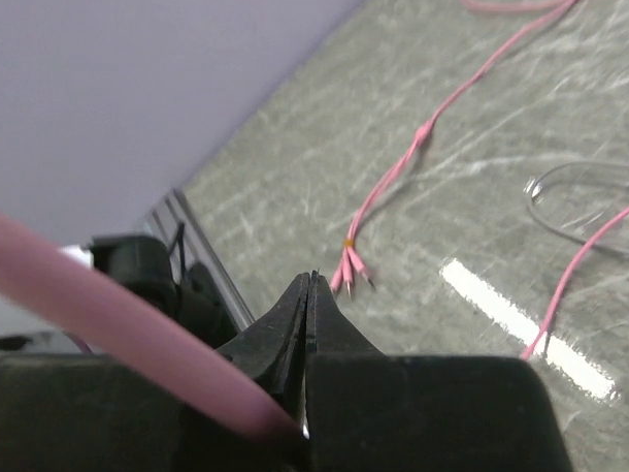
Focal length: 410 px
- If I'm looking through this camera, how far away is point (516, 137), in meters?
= 0.374
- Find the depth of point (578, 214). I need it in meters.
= 0.309
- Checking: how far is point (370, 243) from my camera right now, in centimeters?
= 40.6
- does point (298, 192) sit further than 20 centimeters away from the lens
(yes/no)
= Yes.
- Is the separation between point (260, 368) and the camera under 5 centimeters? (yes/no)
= No.
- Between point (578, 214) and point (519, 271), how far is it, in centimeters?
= 6.4
